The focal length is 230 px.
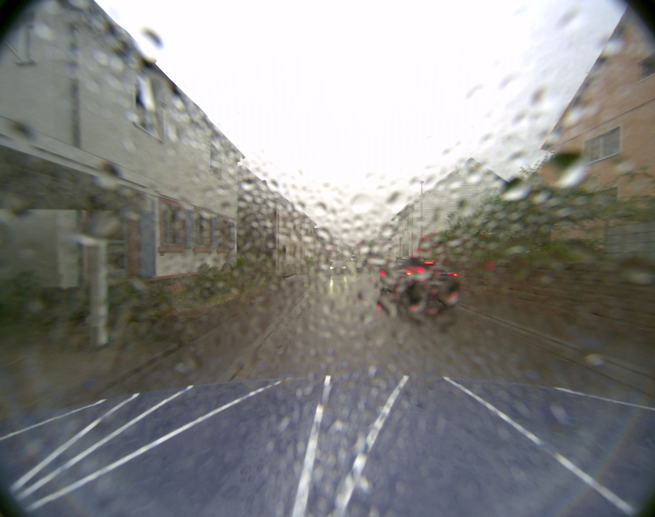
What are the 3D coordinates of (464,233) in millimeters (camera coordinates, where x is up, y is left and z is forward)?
(1862, -9009, 15283)

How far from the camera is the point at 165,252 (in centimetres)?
722

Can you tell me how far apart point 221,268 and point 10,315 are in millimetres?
6403

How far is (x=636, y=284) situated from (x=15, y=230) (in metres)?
11.8

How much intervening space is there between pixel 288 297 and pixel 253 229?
1044 centimetres

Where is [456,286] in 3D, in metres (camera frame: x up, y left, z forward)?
(-0.65, -3.26, 5.86)

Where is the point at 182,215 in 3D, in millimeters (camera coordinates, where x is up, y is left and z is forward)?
(1586, 5065, 7977)

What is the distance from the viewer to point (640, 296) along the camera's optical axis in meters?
4.12

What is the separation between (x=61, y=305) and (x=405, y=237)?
2630 cm

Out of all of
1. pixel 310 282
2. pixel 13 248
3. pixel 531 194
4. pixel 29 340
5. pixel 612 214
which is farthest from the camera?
pixel 310 282

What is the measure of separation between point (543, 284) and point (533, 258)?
5.10 ft

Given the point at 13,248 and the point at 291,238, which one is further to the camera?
the point at 291,238

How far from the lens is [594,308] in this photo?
478 centimetres

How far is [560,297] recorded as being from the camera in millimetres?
5559

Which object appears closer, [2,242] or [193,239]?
[2,242]

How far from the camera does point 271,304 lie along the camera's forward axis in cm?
821

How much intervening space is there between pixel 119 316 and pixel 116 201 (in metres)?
2.71

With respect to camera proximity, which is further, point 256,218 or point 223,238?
point 256,218

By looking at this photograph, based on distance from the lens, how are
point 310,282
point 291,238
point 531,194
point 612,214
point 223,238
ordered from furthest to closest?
point 291,238 → point 310,282 → point 223,238 → point 531,194 → point 612,214

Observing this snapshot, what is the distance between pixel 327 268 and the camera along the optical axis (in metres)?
34.1

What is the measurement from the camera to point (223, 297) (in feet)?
25.1

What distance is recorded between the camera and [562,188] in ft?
27.6

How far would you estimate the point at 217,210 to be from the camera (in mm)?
10309
